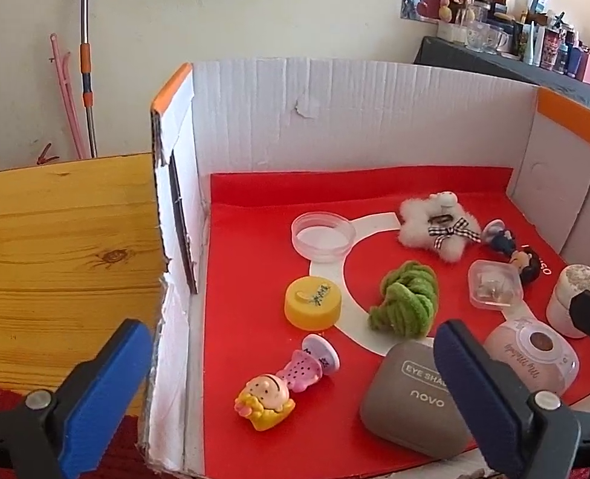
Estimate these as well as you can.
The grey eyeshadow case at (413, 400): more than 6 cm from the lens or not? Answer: Yep.
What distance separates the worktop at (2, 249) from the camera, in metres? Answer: 0.225 m.
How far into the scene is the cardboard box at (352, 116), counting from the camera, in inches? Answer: 9.7 in.
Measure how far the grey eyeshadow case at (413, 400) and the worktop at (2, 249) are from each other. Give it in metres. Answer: 0.297 m.
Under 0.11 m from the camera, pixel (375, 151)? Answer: Nope.
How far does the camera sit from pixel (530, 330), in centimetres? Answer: 15.0 cm.
